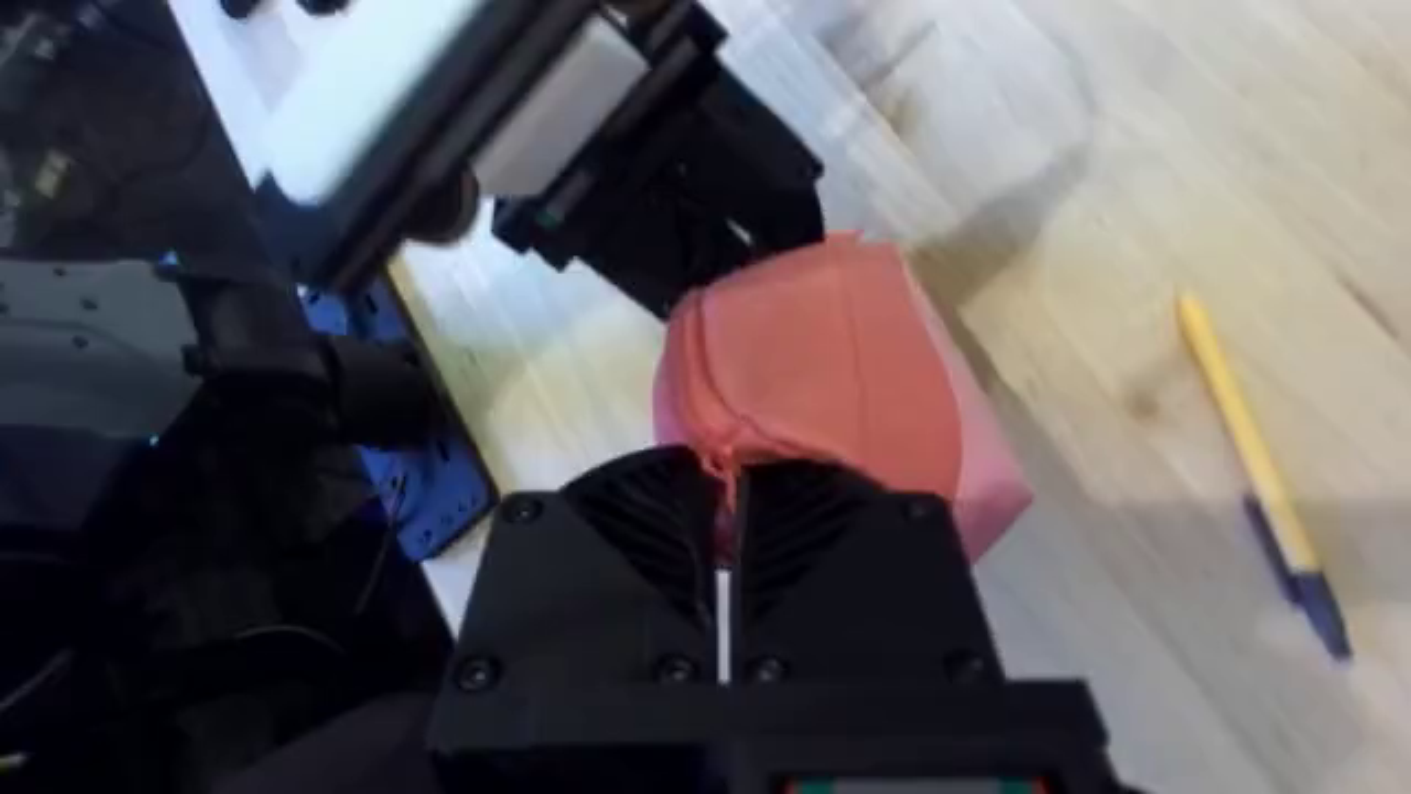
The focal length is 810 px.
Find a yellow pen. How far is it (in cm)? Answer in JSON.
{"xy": [1257, 477], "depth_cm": 30.9}
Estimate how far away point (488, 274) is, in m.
0.485
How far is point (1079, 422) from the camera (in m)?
0.341
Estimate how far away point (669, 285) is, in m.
0.273
